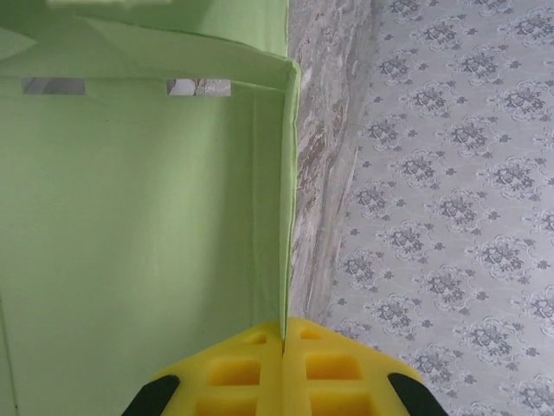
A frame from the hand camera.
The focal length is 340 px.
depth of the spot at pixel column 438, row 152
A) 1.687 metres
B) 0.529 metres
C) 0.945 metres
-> B
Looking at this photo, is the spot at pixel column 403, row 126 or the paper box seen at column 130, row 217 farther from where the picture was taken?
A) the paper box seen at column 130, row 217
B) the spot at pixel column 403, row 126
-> B
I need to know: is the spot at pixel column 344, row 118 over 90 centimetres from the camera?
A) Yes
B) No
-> B
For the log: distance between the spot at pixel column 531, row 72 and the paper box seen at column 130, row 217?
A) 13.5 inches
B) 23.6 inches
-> B
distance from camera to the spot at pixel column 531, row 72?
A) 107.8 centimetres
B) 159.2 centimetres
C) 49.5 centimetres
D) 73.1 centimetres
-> C
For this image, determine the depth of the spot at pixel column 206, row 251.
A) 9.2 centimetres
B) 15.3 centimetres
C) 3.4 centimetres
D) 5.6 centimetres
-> B
